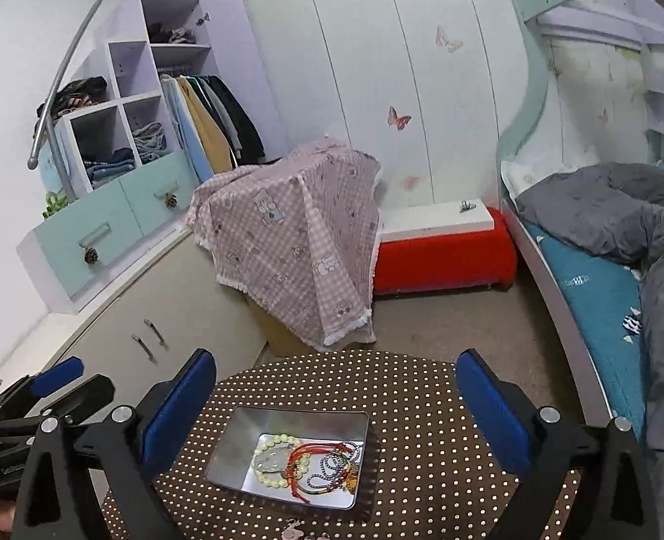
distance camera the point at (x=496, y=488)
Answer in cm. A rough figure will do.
19
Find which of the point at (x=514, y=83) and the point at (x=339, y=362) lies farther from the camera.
point at (x=514, y=83)
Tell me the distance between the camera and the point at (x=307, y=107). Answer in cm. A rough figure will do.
143
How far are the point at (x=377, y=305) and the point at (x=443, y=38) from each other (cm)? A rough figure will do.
144
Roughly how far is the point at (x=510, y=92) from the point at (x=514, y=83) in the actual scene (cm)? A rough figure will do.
6
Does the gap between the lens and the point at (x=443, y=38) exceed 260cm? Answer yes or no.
No
